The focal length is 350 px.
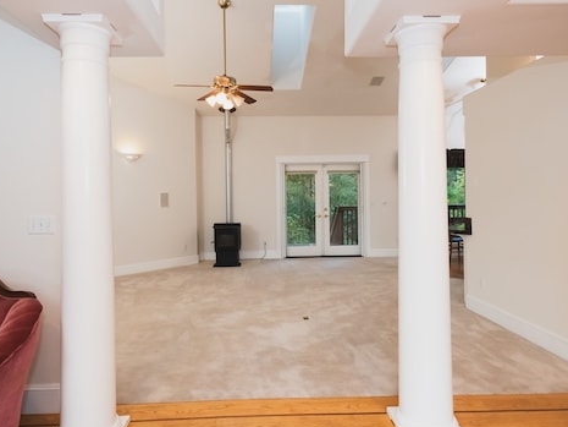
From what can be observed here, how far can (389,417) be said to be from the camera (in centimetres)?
224

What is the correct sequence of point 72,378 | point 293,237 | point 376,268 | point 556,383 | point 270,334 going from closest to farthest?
point 72,378 < point 556,383 < point 270,334 < point 376,268 < point 293,237

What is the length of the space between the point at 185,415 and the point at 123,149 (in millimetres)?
4608

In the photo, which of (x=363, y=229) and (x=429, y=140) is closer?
(x=429, y=140)

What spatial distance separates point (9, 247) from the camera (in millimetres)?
2199

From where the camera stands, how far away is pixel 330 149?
7.28 m

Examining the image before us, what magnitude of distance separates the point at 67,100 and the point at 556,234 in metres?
3.66

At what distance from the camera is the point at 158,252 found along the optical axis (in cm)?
630

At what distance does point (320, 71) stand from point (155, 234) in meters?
4.01

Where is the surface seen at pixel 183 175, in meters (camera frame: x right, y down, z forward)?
(-1.89, -0.73, 6.58)

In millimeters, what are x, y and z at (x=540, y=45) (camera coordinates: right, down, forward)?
(1642, -1078, 2231)

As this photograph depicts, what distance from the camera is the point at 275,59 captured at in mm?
6077

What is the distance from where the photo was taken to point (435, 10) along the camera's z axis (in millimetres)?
1747

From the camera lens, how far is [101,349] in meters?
1.93

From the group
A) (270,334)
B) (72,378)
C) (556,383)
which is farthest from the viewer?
(270,334)

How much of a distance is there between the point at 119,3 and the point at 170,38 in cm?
362

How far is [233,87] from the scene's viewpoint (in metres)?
3.81

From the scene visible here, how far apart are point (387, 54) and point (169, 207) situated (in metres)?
5.05

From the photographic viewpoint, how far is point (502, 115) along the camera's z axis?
11.4 ft

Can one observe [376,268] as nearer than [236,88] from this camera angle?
No

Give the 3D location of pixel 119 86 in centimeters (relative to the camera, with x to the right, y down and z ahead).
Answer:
(-268, -207, 552)

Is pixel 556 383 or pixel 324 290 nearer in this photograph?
pixel 556 383

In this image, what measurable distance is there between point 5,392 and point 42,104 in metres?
1.60
